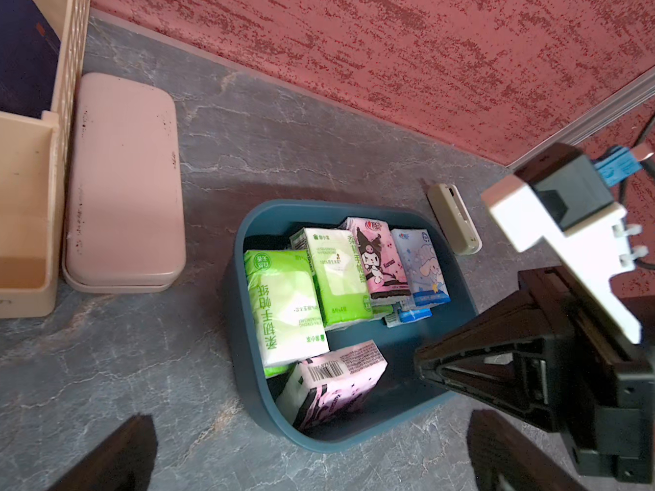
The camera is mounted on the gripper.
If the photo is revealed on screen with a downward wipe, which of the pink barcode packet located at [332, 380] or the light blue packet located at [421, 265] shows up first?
the light blue packet
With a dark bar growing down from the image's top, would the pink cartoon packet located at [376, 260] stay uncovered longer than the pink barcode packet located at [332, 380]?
no
